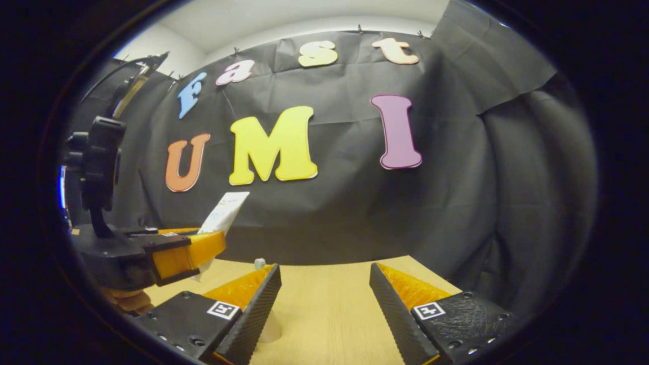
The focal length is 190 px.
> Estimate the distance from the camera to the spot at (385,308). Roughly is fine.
4 inches.
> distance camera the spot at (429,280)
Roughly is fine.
14 inches.
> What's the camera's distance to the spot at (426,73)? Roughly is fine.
21 inches.
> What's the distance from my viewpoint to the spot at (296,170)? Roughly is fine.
24 inches.
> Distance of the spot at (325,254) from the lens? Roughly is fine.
24 inches.
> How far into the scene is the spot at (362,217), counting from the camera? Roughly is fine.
23 inches.
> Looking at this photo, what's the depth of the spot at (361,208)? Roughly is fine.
23 inches.
